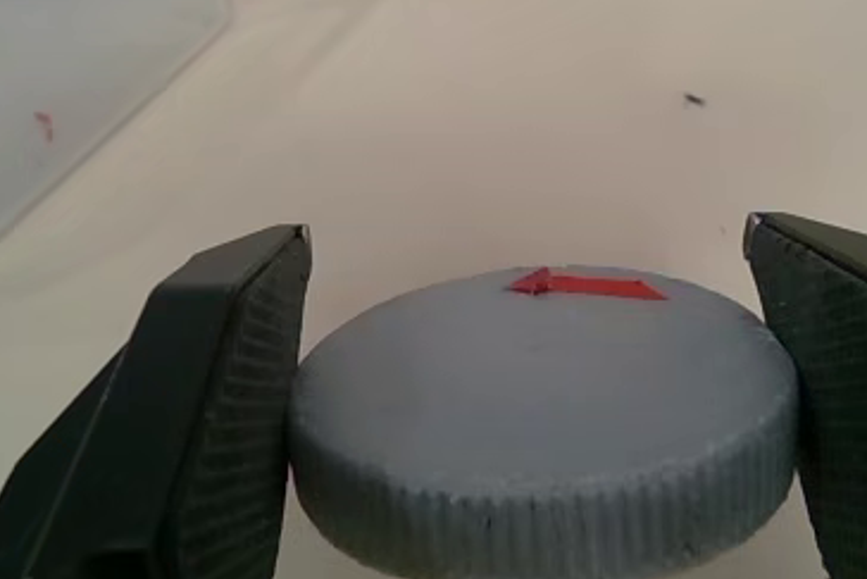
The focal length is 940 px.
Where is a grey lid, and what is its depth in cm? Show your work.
Position in the image: (544, 418)
Edges: (291, 432), (796, 432)
Apparent size = 796 - 291 = 505 px
Physical size: about 4.3 cm
Depth = focal length * physical size / apparent size = 940 * 4.3 / 505 = 8.0 cm
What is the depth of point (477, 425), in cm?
7.7
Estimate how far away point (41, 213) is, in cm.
19.6
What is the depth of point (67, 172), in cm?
20.4
